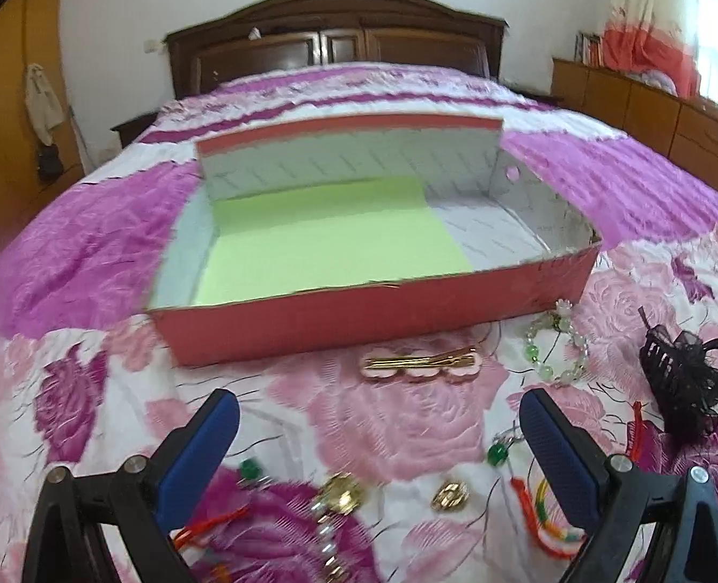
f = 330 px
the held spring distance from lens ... Not in frame.
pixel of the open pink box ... (382,317)
